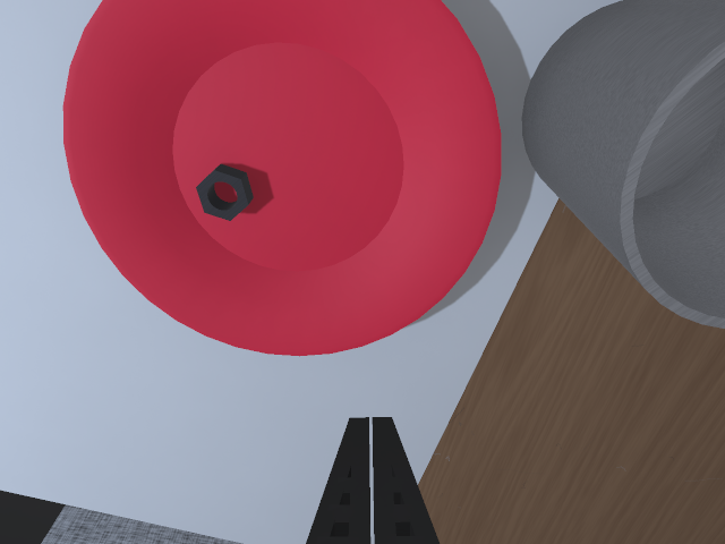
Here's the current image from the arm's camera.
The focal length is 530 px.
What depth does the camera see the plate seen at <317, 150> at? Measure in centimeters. About 21.8 cm.
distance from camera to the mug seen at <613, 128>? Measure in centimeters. About 13.3 cm.
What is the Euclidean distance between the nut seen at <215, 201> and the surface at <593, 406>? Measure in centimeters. About 21.6 cm.
